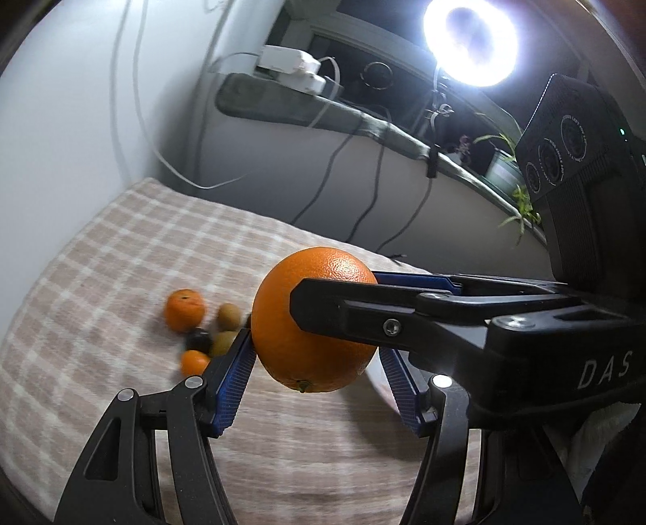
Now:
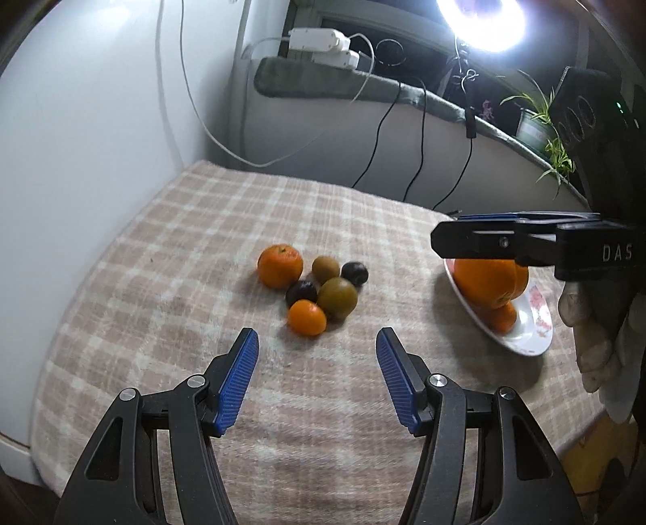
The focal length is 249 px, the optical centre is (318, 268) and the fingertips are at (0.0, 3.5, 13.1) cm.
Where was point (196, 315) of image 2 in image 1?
[107, 347]
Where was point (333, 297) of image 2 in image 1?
[220, 351]
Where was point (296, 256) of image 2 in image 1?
[197, 305]
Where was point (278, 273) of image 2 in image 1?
[179, 319]
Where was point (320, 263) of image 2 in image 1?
[223, 312]
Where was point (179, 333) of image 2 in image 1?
[93, 361]
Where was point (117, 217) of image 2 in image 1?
[60, 234]
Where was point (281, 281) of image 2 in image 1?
[182, 327]
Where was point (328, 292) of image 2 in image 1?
[218, 345]
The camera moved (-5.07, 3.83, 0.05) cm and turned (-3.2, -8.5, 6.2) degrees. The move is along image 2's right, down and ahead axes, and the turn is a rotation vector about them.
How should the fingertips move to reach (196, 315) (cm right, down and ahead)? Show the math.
Match in image 1: (107, 347)
Lens distortion: too large to triangulate
Depth by eye ≈ 17.1 cm
Right of the camera ≈ -9.3 cm
Down from the camera ≈ 3.5 cm
Offset = (right, down, depth) - fingertips = (-9.3, 3.5, 17.1) - (0.0, 3.5, 13.1) = (-9.3, 0.0, 4.0) cm
Is that point where the fingertips would close? no
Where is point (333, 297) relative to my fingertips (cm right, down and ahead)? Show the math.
Match in image 1: (220, 351)
Lens distortion: too large to triangulate
Depth by eye ≈ 18.6 cm
Right of the camera = (x - centre x) × depth / focal length = (333 - 318) × 18.6 / 249 = 1.1 cm
Down from the camera = (y - centre y) × depth / focal length = (297 - 268) × 18.6 / 249 = 2.2 cm
Offset = (right, down, depth) - fingertips = (1.1, 2.2, 18.6) - (0.0, 3.5, 13.1) = (1.1, -1.3, 5.5) cm
Is that point where the fingertips would close? no
